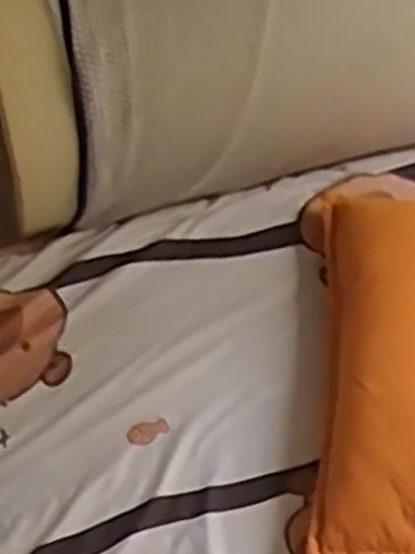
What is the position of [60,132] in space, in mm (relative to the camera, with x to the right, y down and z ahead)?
(-174, -167, 1123)

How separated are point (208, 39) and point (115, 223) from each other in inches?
12.41

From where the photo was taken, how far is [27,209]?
1185mm

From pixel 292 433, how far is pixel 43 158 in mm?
452

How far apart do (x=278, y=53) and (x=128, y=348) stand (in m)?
0.403

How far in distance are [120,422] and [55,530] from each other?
0.534 ft

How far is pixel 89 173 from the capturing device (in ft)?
3.769

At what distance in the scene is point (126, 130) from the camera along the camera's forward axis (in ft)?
3.628

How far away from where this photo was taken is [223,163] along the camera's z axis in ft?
4.155

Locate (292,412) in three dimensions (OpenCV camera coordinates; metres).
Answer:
(0.107, 0.170, 1.145)

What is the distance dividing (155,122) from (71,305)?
27.7 centimetres

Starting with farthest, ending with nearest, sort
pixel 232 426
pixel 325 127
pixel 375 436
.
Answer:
pixel 325 127 → pixel 232 426 → pixel 375 436

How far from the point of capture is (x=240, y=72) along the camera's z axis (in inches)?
42.24

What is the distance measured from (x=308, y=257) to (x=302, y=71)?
0.837ft

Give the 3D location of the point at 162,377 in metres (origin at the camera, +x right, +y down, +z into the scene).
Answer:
(-0.058, 0.129, 1.179)

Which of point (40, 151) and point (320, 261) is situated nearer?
point (40, 151)

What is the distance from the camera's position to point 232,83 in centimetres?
108.2

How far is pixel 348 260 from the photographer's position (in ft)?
3.987

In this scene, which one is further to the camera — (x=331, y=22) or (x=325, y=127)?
(x=325, y=127)

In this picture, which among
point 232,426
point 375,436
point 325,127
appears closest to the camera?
point 375,436

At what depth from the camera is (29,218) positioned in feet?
3.963

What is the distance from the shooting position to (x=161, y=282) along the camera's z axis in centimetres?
125.9

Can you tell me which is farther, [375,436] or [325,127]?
[325,127]
